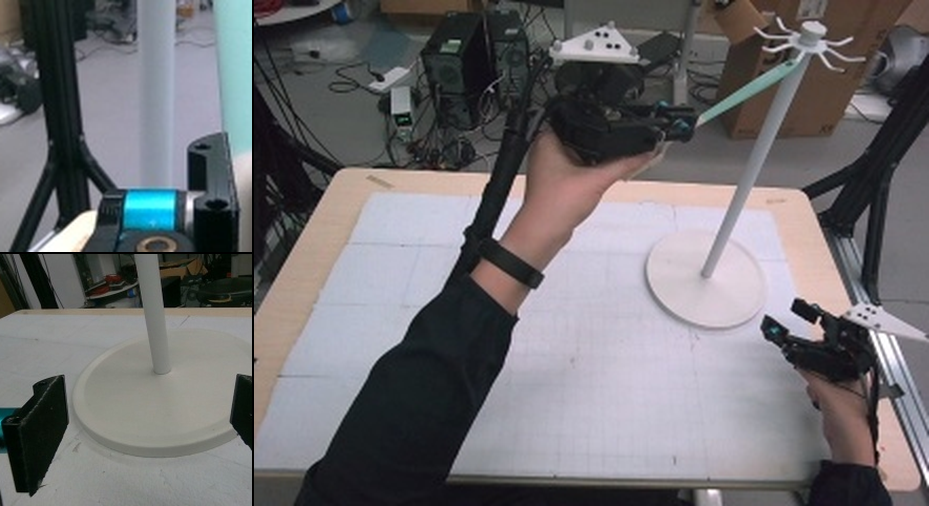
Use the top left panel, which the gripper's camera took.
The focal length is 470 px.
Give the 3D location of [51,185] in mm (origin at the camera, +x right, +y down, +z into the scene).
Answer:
(-217, 180, 1452)

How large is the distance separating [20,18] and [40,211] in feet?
7.228

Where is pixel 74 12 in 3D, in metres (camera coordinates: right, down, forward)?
(-0.335, -0.783, 3.403)

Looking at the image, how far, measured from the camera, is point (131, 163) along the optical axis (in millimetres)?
1923

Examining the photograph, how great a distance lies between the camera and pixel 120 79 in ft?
8.979

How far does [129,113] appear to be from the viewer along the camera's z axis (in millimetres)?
2338

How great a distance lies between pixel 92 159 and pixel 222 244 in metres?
1.414

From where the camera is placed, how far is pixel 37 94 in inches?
93.68

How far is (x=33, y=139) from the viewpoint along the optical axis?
217.9 cm

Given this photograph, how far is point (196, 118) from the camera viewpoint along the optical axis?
2263 millimetres

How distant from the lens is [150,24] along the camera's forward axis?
0.764 ft

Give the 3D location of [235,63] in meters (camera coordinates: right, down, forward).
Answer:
(0.025, -0.014, 0.105)

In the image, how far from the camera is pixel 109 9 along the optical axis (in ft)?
11.899

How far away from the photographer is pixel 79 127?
4.730ft
